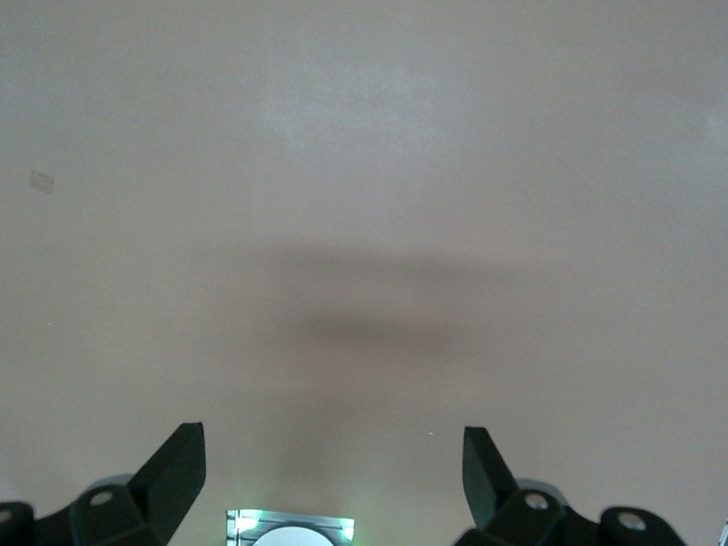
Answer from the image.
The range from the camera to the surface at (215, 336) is 0.609 metres.
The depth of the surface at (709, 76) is 0.528 metres.
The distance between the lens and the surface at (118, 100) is 0.538 metres.
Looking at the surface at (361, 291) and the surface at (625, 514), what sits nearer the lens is the surface at (625, 514).
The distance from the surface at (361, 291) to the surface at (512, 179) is 0.243 metres.
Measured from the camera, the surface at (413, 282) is 0.590 metres away.
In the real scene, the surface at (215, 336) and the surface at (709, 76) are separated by 0.708 metres, point to point.
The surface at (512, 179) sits 0.558 metres from the camera.
